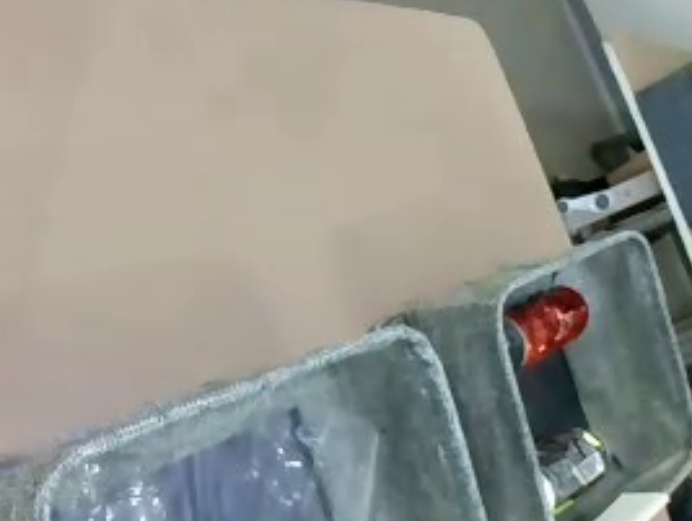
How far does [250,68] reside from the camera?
2.196 feet

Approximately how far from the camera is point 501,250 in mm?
839

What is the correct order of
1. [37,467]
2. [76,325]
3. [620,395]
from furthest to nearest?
[620,395]
[76,325]
[37,467]

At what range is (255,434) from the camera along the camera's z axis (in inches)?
21.89

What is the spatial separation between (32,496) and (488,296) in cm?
35.4

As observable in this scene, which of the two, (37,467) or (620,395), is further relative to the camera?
(620,395)

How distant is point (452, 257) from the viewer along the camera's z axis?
778 mm

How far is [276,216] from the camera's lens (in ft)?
2.102

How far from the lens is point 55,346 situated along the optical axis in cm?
48.9

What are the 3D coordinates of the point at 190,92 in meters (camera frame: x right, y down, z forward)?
(-0.103, -0.115, 0.621)

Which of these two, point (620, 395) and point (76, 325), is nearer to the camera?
point (76, 325)

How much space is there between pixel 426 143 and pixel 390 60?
7.9cm

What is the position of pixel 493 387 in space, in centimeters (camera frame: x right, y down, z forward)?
(9.5, 8.1, 59.7)

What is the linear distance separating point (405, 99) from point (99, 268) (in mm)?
367

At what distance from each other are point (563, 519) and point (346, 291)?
26.1 cm

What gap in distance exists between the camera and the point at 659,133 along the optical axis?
166.3 cm

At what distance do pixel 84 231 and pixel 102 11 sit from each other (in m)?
0.157

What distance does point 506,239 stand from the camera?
0.850 m

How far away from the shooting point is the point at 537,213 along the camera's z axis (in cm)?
90.7

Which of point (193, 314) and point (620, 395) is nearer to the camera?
point (193, 314)

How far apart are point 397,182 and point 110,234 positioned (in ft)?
0.934

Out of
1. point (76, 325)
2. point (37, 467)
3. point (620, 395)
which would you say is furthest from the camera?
point (620, 395)

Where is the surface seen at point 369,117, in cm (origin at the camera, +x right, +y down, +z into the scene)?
(1.9, -11.6, 75.6)
